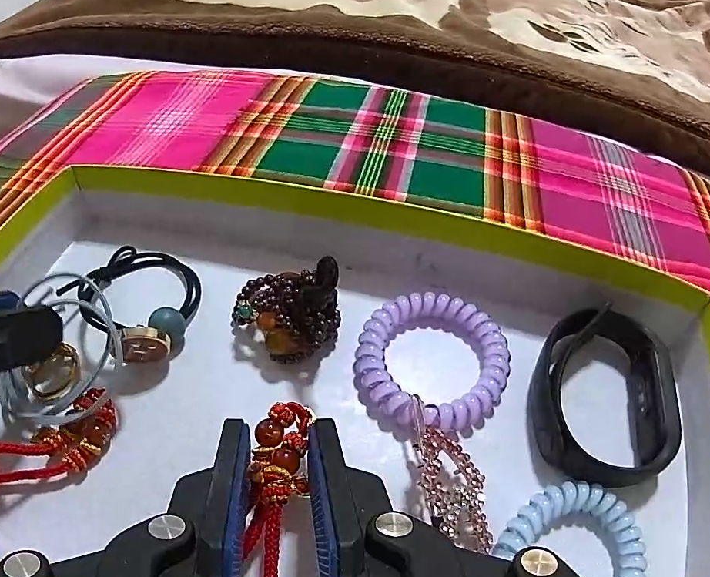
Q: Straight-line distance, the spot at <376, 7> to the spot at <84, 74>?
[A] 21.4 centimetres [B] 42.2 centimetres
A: [B]
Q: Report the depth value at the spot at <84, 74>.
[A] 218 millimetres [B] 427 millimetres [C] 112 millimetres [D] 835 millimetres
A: [B]
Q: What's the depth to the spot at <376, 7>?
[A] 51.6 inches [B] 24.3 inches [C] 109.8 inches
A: [B]
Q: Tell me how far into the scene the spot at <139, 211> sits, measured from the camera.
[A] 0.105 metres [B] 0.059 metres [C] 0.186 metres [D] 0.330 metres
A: [C]
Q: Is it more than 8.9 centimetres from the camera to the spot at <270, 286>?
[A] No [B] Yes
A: [B]
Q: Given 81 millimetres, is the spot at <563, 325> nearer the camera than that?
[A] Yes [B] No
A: [B]
